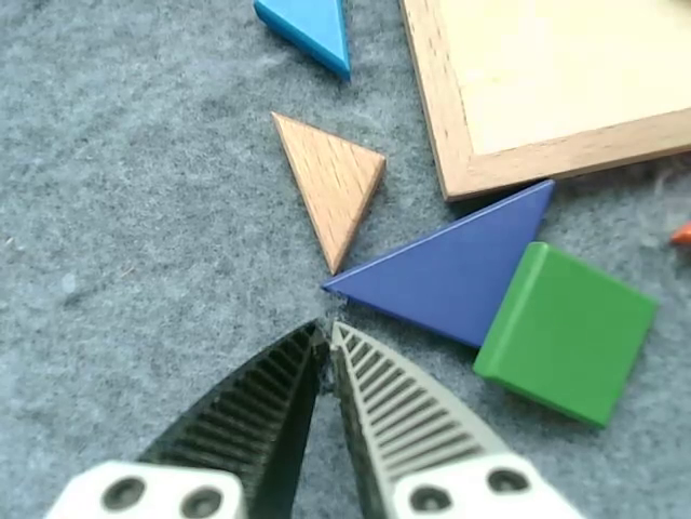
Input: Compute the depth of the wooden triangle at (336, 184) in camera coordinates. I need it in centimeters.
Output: Around 13.2 centimeters.
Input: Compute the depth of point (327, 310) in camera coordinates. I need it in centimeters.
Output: Around 13.8 centimeters.
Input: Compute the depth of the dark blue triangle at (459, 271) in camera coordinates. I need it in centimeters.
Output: Around 12.6 centimeters.
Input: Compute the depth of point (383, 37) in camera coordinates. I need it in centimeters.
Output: Around 14.2 centimeters.
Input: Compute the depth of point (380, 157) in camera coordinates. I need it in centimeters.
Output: Around 13.2 centimeters.
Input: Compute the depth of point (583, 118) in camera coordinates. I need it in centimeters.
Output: Around 12.9 centimeters.
